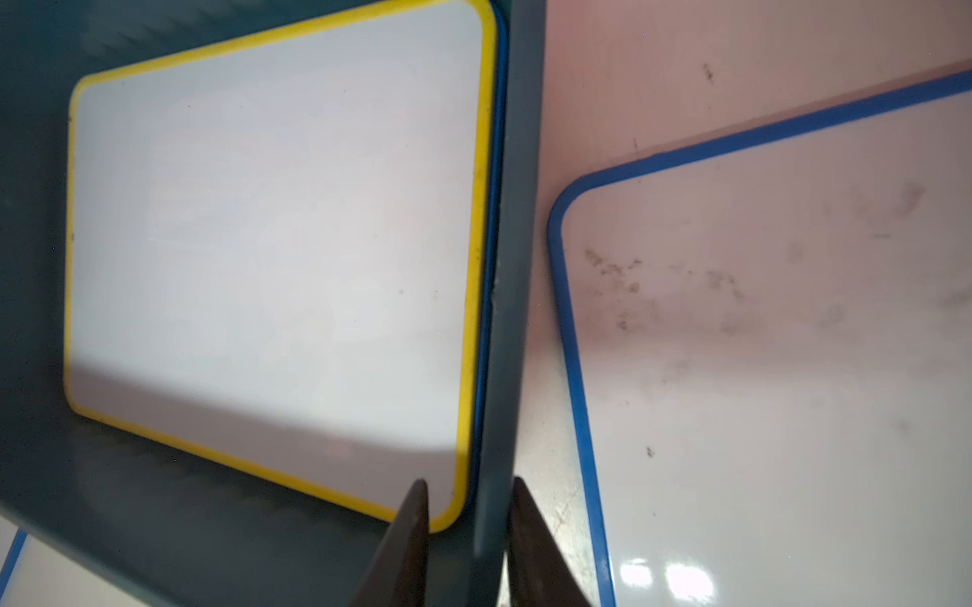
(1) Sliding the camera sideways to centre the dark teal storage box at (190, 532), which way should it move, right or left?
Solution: left
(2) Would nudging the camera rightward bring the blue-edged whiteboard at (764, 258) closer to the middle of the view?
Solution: yes
